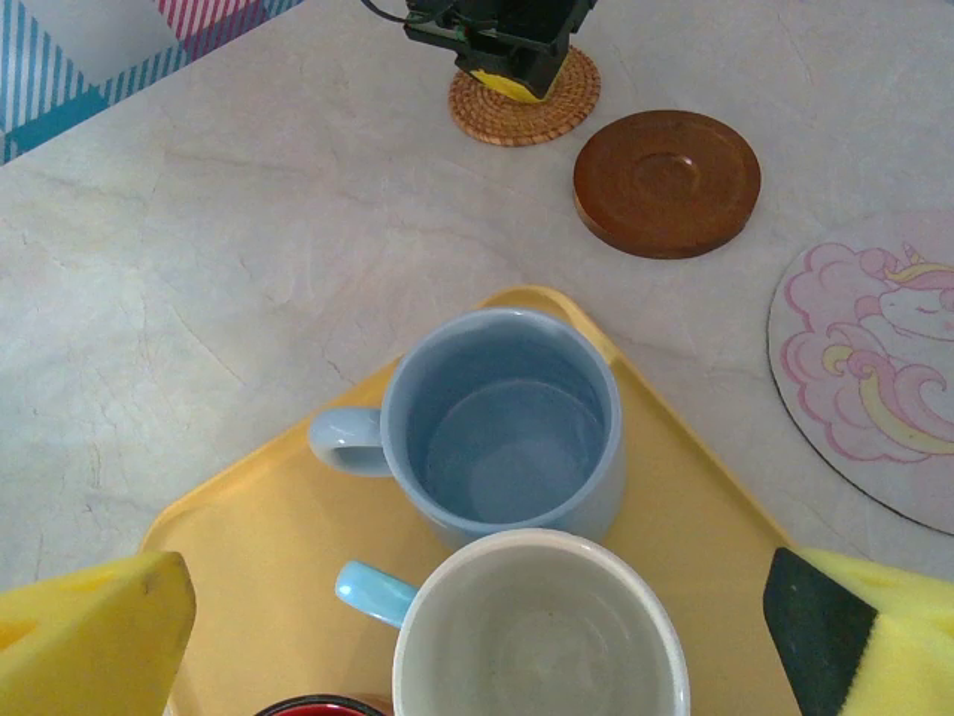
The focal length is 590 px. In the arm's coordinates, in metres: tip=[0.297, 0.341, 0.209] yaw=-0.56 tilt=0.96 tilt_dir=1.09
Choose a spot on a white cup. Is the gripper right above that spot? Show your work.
White cup: at (534, 622)
Going straight down, the gripper lands at: (528, 640)
Gap right in the picture ≈ 0.003 m
Gap up in the picture ≈ 0.007 m
Picture right, in the arm's axes = (cos(yaw), sin(yaw)) = (cos(-0.56), sin(-0.56)) = (0.847, -0.531)
Picture up, in the arm's axes = (-sin(yaw), cos(yaw)) = (0.531, 0.847)
Move = gap right * picture right + gap up * picture up = 0.003 * (0.847, -0.531) + 0.007 * (0.531, 0.847) = (0.006, 0.004) m
New position = tip + move = (0.297, 0.341) + (0.006, 0.004) = (0.303, 0.345) m
Length of the move = sqrt(0.006^2 + 0.004^2) = 0.007 m
Lined up (within 0.02 m)? 0.007 < 0.02, so yes
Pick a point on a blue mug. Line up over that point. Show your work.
Blue mug: at (495, 428)
Going straight down, the gripper lands at: (528, 640)
Gap right in the picture ≈ -0.012 m
Gap up in the picture ≈ 0.099 m
Picture right, in the arm's axes = (cos(yaw), sin(yaw)) = (cos(-0.56), sin(-0.56)) = (0.847, -0.531)
Picture up, in the arm's axes = (-sin(yaw), cos(yaw)) = (0.531, 0.847)
Move = gap right * picture right + gap up * picture up = -0.012 * (0.847, -0.531) + 0.099 * (0.531, 0.847) = (0.042, 0.090) m
New position = tip + move = (0.297, 0.341) + (0.042, 0.090) = (0.339, 0.431) m
Length of the move = sqrt(0.042^2 + 0.090^2) = 0.099 m
Lined up before the move (within 0.02 m)? 0.099 >= 0.02, so no
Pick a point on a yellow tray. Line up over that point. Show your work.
Yellow tray: at (266, 533)
Going straight down, the gripper lands at: (528, 640)
Gap right in the picture ≈ -0.133 m
Gap up in the picture ≈ 0.052 m
Picture right, in the arm's axes = (cos(yaw), sin(yaw)) = (cos(-0.56), sin(-0.56)) = (0.847, -0.531)
Picture up, in the arm's axes = (-sin(yaw), cos(yaw)) = (0.531, 0.847)
Move = gap right * picture right + gap up * picture up = -0.133 * (0.847, -0.531) + 0.052 * (0.531, 0.847) = (-0.085, 0.115) m
New position = tip + move = (0.297, 0.341) + (-0.085, 0.115) = (0.212, 0.456) m
Length of the move = sqrt((-0.085)^2 + 0.115^2) = 0.143 m
Lined up before the move (within 0.02 m)? 0.143 >= 0.02, so no
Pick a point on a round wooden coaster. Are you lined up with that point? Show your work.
Round wooden coaster: at (667, 179)
Going straight down, the gripper lands at: (528, 640)
Gap right in the picture ≈ 0.097 m
Gap up in the picture ≈ 0.251 m
Picture right, in the arm's axes = (cos(yaw), sin(yaw)) = (cos(-0.56), sin(-0.56)) = (0.847, -0.531)
Picture up, in the arm's axes = (-sin(yaw), cos(yaw)) = (0.531, 0.847)
Move = gap right * picture right + gap up * picture up = 0.097 * (0.847, -0.531) + 0.251 * (0.531, 0.847) = (0.215, 0.161) m
New position = tip + move = (0.297, 0.341) + (0.215, 0.161) = (0.512, 0.502) m
Length of the move = sqrt(0.215^2 + 0.161^2) = 0.269 m
Lined up (within 0.02 m)? 0.269 >= 0.02, so no
